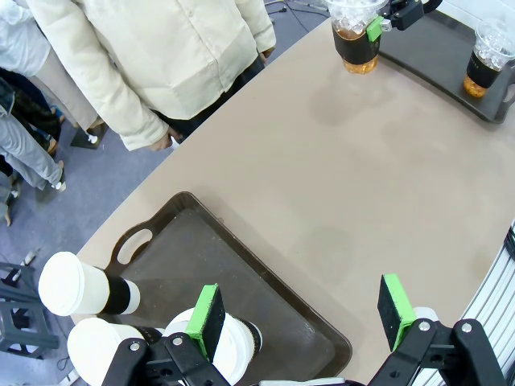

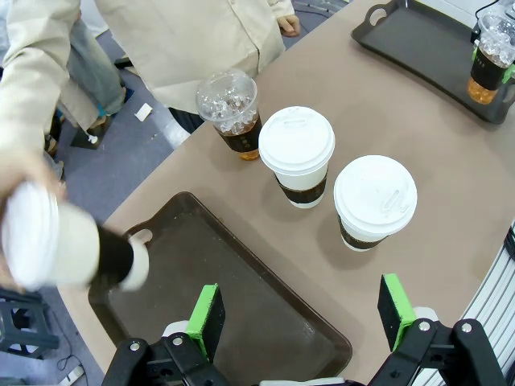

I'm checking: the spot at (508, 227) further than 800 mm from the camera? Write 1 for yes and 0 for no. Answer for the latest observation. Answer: 0
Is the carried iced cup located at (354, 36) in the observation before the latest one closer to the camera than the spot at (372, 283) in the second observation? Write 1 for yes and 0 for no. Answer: 1
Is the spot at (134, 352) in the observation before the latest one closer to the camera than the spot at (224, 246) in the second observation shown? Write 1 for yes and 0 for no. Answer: 1
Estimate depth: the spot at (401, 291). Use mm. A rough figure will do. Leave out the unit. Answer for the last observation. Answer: 112
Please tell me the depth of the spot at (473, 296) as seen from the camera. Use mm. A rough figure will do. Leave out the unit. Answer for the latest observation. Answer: 351
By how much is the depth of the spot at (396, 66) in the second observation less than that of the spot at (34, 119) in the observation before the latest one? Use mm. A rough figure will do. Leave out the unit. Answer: 1239
